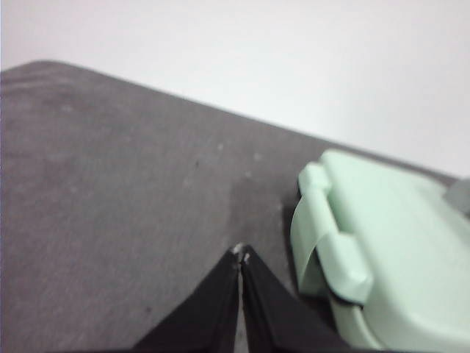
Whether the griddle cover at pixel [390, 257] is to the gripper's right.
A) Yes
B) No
A
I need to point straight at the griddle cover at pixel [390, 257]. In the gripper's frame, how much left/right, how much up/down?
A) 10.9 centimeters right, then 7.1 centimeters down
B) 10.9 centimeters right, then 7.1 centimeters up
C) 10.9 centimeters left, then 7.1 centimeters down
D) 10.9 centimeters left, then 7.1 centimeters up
A
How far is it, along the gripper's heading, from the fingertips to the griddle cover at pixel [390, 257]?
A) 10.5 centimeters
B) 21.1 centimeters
A
